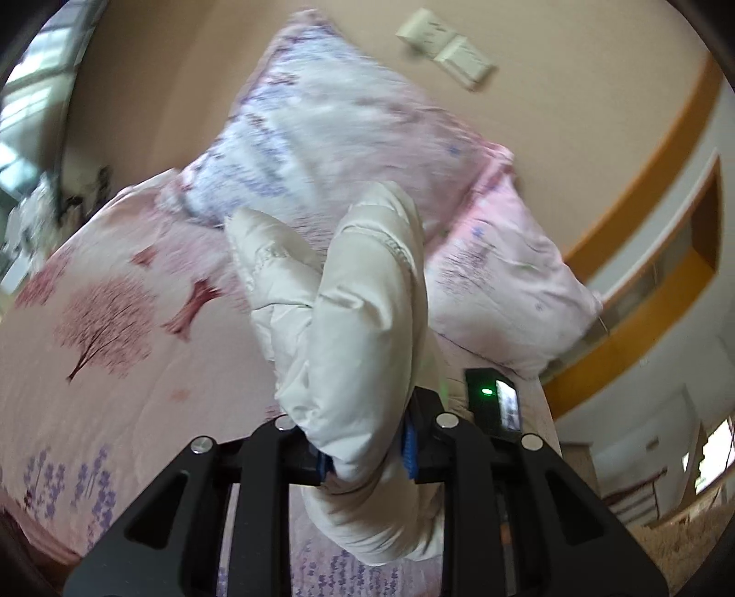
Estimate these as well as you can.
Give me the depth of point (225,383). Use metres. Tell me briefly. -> From the viewpoint of this photo, point (225,383) is 0.275 m away.
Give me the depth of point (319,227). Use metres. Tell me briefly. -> From the viewpoint of this photo, point (319,227) is 0.415 m away.
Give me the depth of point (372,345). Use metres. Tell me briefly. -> From the viewpoint of this photo, point (372,345) is 0.072 m away.
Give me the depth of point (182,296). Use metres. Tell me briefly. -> From the viewpoint of this photo, point (182,296) is 0.304 m away.
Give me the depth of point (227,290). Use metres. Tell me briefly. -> From the viewpoint of this photo, point (227,290) is 0.356 m away.
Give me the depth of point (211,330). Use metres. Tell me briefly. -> From the viewpoint of this photo, point (211,330) is 0.305 m away.
